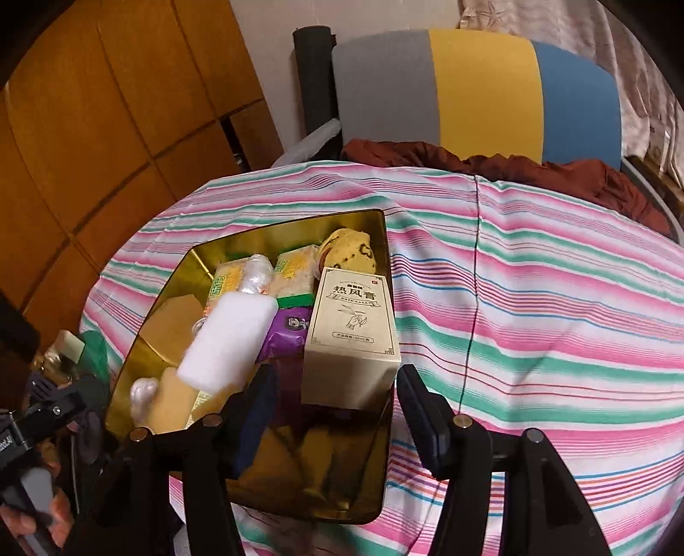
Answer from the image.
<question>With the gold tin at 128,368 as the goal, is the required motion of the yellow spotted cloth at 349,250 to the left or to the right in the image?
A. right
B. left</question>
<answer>B</answer>
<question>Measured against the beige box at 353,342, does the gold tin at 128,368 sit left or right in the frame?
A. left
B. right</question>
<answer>A</answer>
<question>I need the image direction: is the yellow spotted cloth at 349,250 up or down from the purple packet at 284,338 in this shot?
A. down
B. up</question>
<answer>B</answer>
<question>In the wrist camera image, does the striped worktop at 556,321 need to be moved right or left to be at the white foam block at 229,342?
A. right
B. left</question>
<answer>B</answer>
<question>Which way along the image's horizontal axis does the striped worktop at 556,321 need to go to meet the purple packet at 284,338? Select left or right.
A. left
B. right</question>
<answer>A</answer>
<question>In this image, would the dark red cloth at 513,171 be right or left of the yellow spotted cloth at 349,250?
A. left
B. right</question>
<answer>B</answer>
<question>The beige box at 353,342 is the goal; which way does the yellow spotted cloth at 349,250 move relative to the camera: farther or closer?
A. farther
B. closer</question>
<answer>B</answer>
